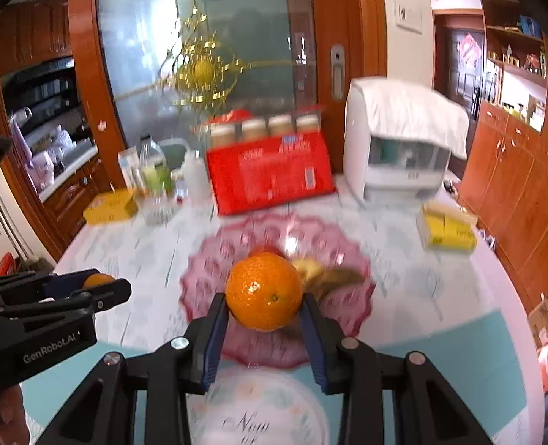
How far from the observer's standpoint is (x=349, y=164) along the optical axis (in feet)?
1.79

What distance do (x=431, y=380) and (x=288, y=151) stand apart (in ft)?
1.62

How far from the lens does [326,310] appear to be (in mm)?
319

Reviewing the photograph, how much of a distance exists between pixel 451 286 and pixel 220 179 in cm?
52.7

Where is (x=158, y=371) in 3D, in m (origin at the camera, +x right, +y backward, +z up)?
(-0.037, -0.057, -0.047)

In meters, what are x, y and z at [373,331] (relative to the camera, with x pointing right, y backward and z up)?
(0.153, -0.302, -0.162)

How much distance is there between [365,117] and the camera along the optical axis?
389 millimetres

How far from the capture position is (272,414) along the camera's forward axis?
8.62 inches

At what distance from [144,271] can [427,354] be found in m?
0.54

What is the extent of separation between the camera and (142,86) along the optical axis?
51.6 cm

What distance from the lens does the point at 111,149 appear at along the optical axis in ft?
1.97

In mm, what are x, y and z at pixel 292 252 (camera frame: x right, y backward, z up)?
(33, -410, -53)

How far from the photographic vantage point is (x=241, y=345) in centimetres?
25.8

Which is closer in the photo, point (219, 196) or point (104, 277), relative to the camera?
point (104, 277)

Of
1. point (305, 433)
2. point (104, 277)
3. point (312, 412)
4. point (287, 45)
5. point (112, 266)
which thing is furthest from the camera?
point (287, 45)

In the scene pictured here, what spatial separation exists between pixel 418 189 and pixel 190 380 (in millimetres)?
595

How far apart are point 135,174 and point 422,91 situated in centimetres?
77.8

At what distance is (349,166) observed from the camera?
548 mm

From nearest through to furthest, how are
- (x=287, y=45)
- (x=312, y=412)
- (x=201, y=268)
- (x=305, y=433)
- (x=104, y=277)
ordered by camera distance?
(x=104, y=277), (x=305, y=433), (x=312, y=412), (x=201, y=268), (x=287, y=45)

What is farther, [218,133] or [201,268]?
[218,133]

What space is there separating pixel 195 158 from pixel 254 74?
276 mm

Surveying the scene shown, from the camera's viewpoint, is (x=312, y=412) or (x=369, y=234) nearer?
(x=312, y=412)

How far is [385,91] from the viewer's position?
0.37 metres
